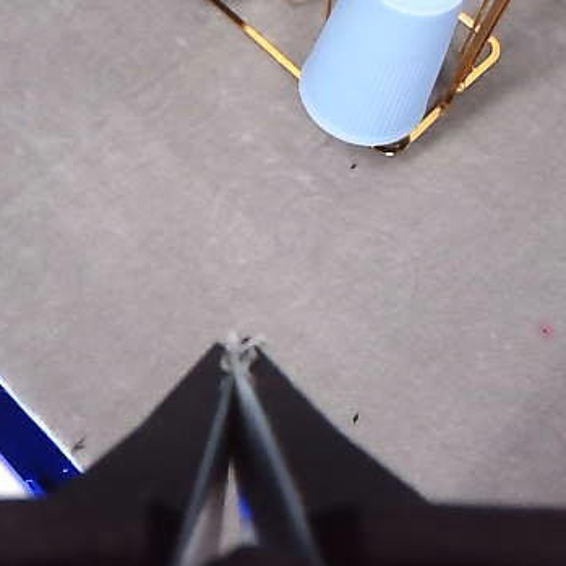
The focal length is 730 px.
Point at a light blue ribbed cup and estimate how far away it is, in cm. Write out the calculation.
Pixel: (370, 70)
Edges: (333, 10), (442, 64)
Apparent size = sqrt((442 - 333)^2 + (64 - 10)^2) = 122 px
Physical size: about 6.7 cm
Distance from the camera = focal length * physical size / apparent size = 730 * 6.7 / 122 = 40.1 cm
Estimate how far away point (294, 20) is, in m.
0.534
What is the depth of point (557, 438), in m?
0.433
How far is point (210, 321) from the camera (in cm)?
45.1
